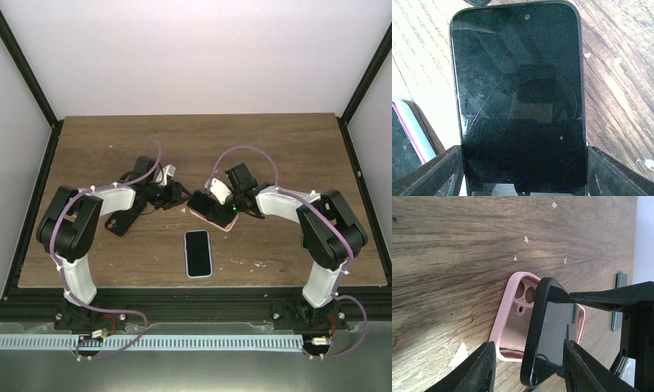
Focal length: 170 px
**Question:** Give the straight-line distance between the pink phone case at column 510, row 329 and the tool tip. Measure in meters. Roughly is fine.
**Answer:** Around 0.06 m.

